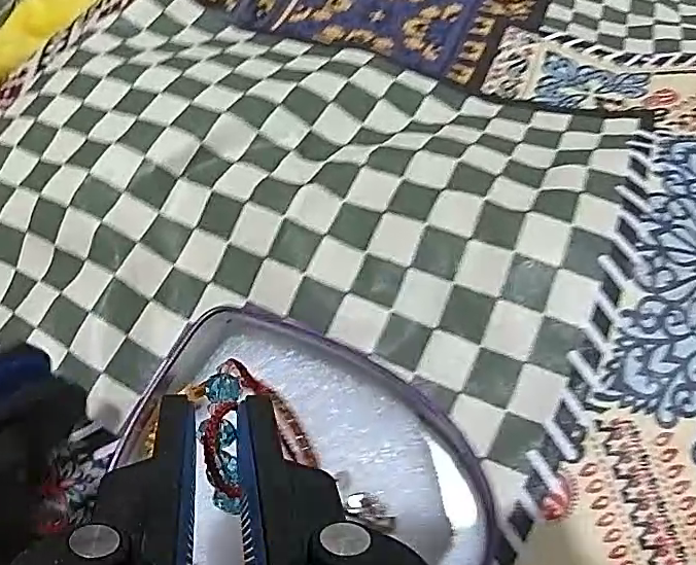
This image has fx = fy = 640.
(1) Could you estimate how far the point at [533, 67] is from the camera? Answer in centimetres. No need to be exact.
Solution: 27 centimetres
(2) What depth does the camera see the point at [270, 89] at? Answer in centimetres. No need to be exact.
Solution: 24 centimetres
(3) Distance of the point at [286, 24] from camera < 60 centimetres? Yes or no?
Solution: Yes
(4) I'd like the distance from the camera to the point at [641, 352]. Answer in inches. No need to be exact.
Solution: 7 inches
